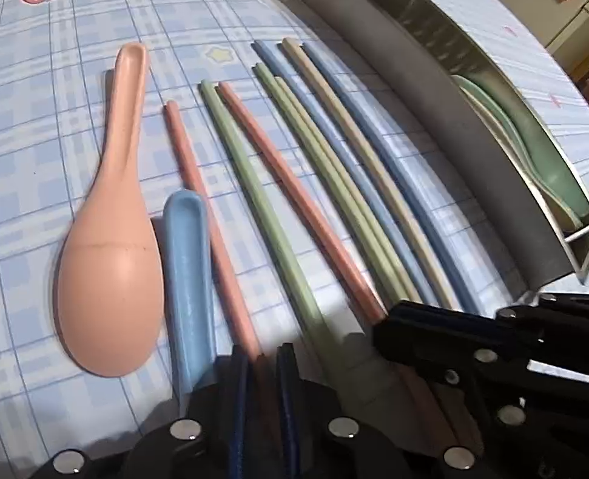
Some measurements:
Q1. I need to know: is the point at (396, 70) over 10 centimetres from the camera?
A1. yes

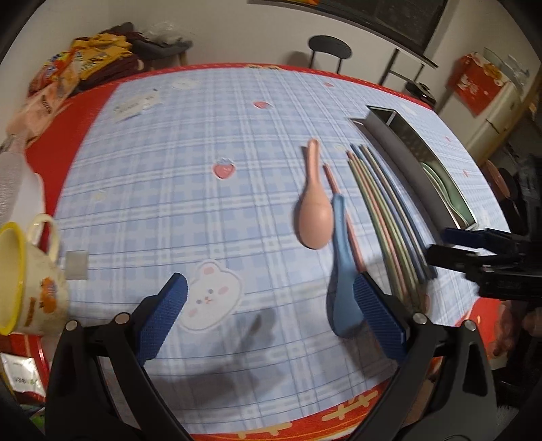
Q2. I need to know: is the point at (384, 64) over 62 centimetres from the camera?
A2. yes

